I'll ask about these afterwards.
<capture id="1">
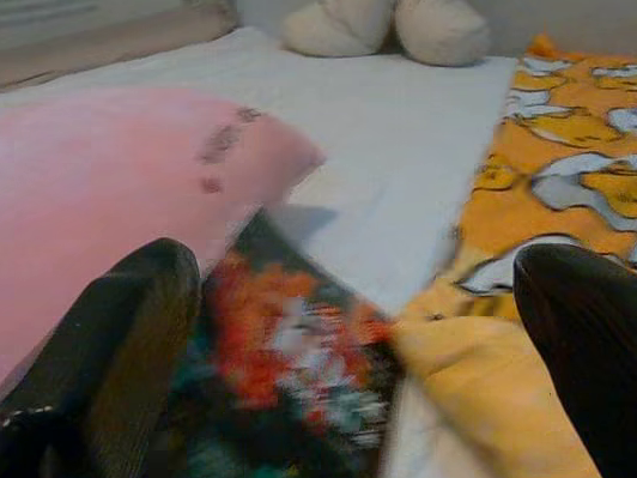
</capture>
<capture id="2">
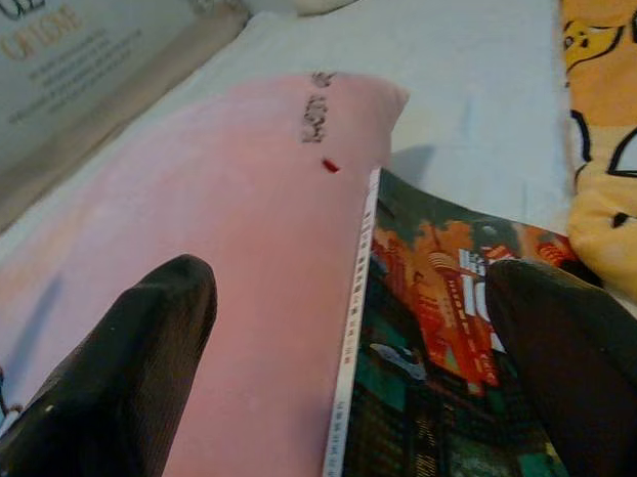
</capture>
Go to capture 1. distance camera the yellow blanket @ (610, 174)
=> 0.534 meters
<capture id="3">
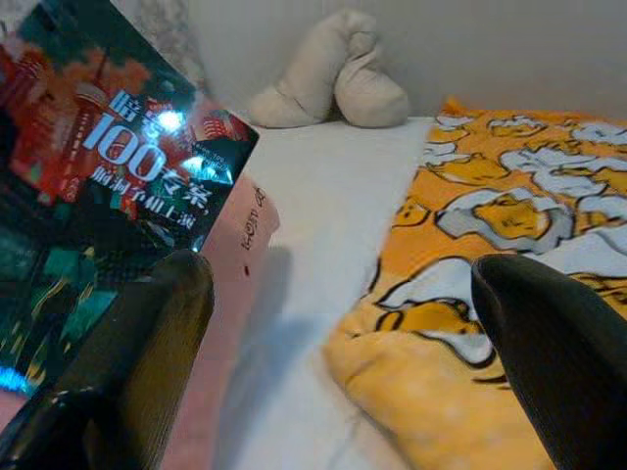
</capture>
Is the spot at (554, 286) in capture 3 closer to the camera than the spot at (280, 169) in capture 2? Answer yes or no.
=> Yes
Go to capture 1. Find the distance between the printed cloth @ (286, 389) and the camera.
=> 0.251 meters
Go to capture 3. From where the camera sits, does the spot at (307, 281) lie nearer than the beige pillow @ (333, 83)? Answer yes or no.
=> Yes
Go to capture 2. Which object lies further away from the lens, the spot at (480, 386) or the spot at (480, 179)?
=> The spot at (480, 179)
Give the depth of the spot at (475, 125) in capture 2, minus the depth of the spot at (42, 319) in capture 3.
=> 0.205 meters
